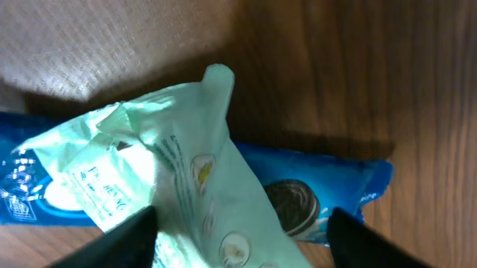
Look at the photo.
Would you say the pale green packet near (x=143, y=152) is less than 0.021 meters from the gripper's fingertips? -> no
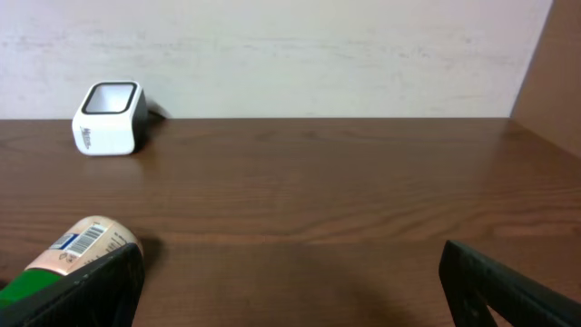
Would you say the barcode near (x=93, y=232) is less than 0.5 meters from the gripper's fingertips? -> yes
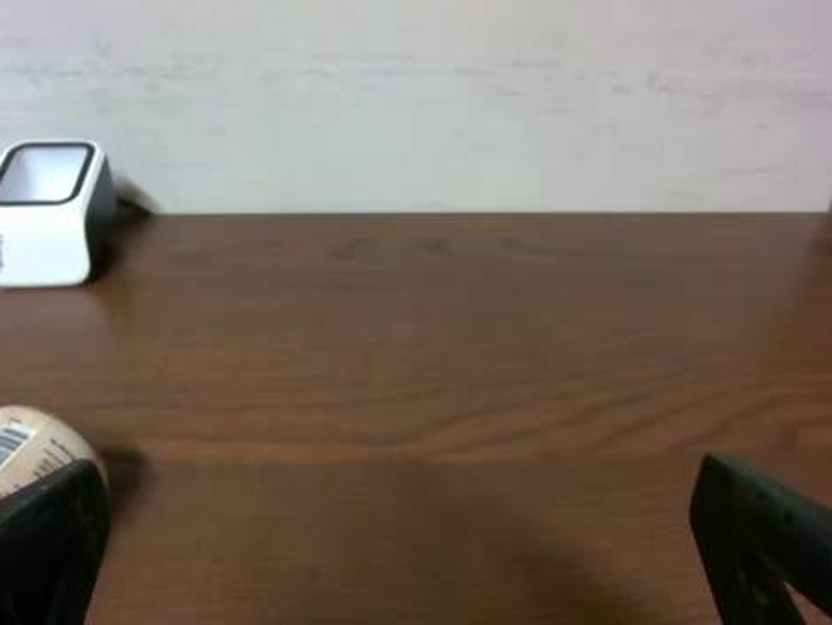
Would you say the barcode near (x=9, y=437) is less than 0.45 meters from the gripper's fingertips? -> yes
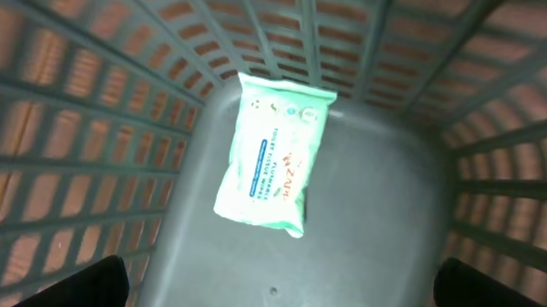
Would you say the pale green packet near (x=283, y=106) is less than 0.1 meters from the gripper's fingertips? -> no
